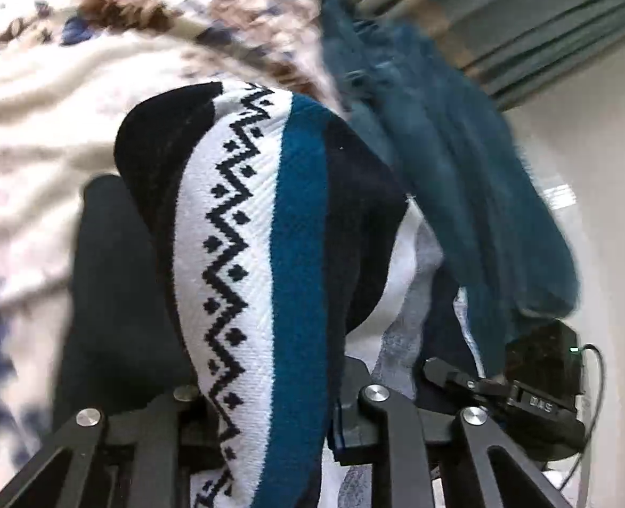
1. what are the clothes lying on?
a cream patterned fabric
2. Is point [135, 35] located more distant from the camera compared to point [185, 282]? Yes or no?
Yes
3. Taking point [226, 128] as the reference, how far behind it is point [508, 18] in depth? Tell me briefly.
About 828 millimeters further away.
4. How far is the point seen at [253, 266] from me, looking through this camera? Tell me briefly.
Approximately 65 millimeters.
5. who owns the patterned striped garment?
Can't tell who owns it from the photo.
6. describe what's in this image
Black robot grippers are in front of a striped garment with a zigzag pattern, with other dark and teal fabrics lying around it on a cream patterned cloth.
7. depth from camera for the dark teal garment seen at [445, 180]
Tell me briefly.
Roughly 549 millimeters from the viewpoint.
